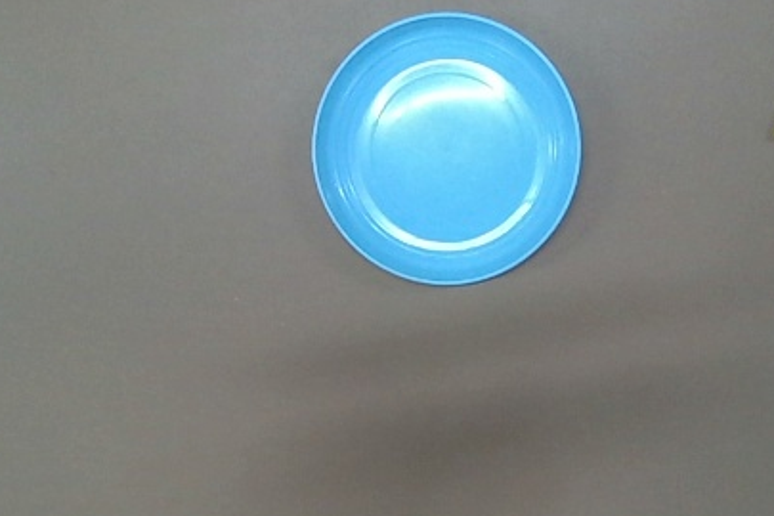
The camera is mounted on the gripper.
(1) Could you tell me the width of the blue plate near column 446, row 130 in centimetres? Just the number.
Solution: 19.9
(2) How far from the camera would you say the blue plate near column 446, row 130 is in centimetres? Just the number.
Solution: 56.1
